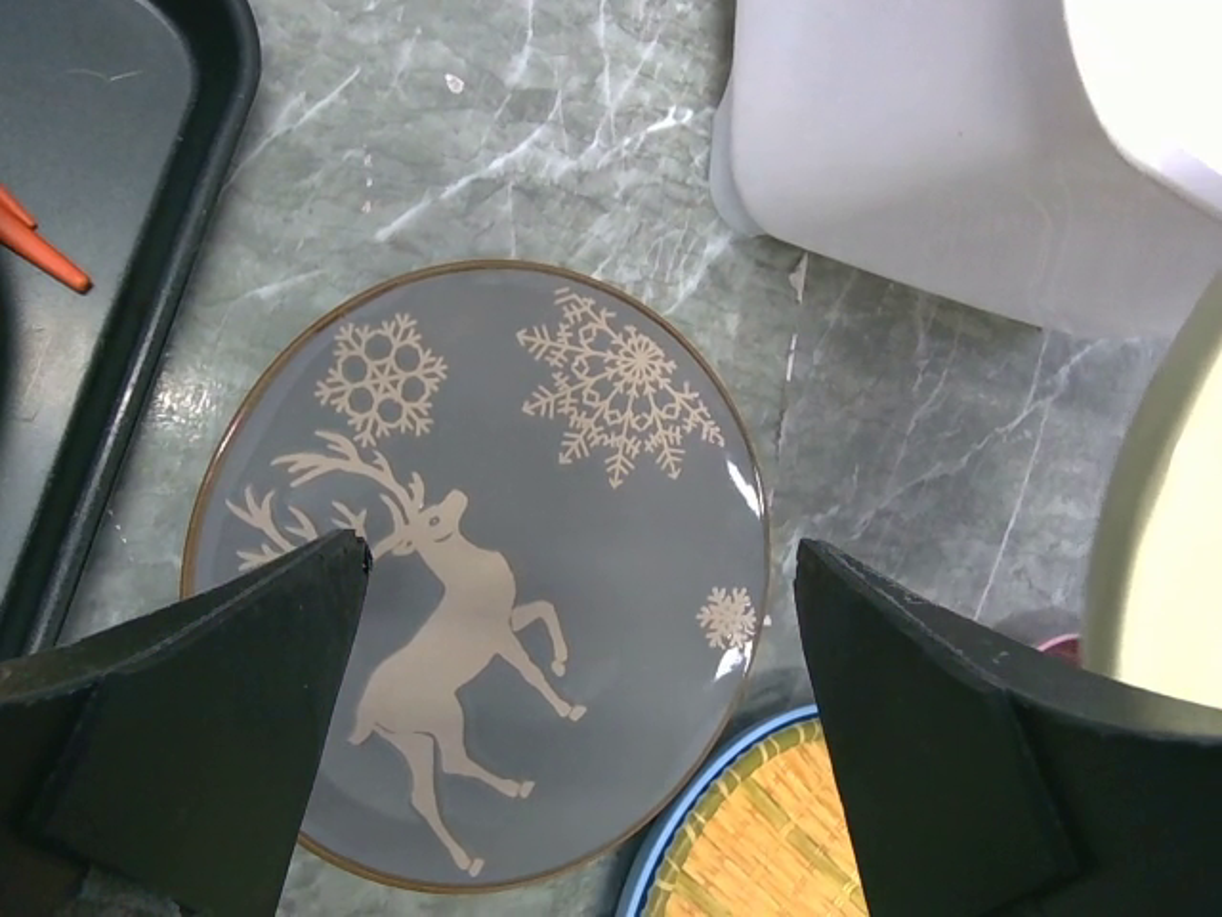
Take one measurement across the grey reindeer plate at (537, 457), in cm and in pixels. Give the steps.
Physical size ≈ 21.1 cm
Edges: (361, 295), (619, 838)
Size in the image = √((619 − 361)² + (838 − 295)²) = 601 px
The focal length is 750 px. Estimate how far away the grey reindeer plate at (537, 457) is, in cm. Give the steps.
Distance = focal length × physical size ÷ size in the image = 750 × 21.1 ÷ 601 = 26.3 cm
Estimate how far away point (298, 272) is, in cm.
24.2
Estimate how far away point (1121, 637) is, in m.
0.142
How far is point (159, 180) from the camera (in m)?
0.219
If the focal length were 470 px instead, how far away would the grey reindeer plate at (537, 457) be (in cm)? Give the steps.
Distance = focal length × physical size ÷ size in the image = 470 × 21.1 ÷ 601 = 16.5 cm
